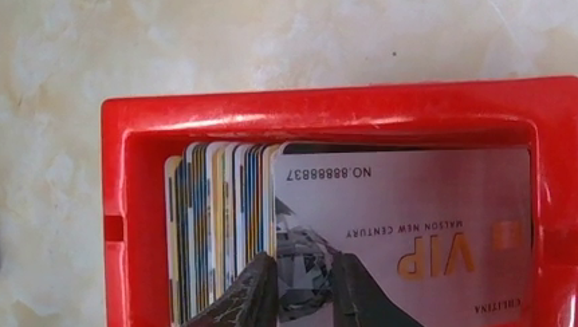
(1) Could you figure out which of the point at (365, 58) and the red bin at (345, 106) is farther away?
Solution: the point at (365, 58)
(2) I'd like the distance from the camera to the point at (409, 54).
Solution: 20.3 cm
